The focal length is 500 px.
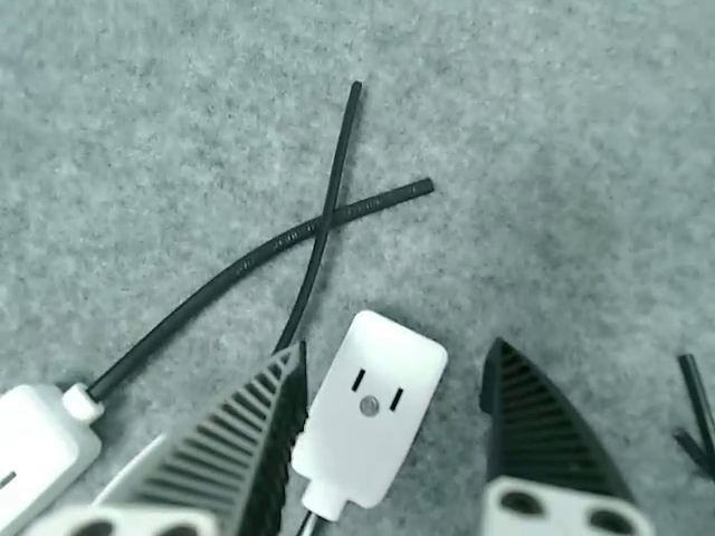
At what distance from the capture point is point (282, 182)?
0.164 metres

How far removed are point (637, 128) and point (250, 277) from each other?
5.40 inches

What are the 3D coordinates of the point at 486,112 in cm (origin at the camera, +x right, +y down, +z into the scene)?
(4.4, -5.3, 16.9)

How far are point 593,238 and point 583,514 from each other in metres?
0.110

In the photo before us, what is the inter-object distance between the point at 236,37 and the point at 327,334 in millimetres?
105

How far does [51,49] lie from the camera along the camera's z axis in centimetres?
16.8

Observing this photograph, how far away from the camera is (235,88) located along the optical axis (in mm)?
169

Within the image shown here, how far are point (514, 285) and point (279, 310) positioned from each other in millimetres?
74

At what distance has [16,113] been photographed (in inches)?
6.49

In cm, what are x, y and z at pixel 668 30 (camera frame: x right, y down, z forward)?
(11.1, -8.4, 17.7)

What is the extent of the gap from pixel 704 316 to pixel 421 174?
10.0cm

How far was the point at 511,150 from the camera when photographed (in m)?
0.167

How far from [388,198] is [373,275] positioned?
2.5 centimetres

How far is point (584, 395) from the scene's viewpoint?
15.5 cm

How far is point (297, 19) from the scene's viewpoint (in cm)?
17.4

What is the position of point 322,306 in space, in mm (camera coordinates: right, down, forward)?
(-10, 11, 156)

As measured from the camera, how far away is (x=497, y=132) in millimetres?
168

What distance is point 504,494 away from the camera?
75 mm
